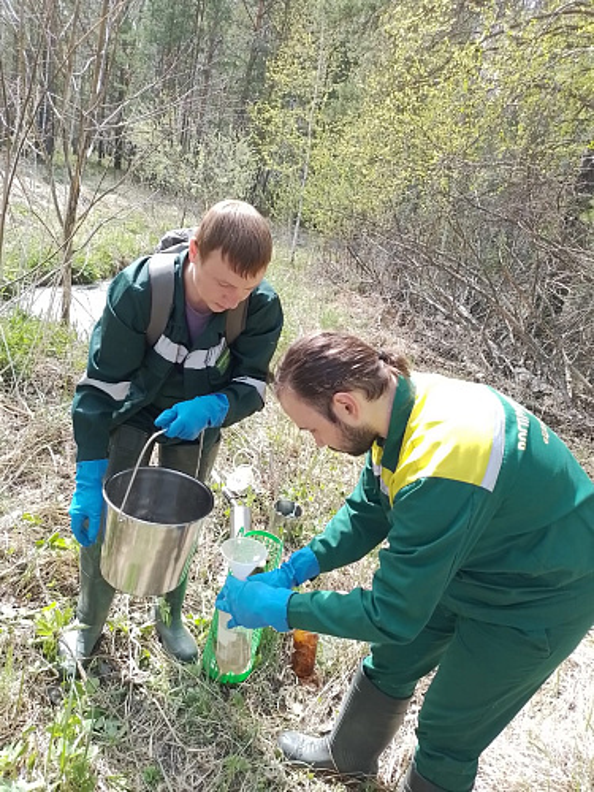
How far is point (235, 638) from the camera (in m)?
2.131
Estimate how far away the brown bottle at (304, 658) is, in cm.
234.2
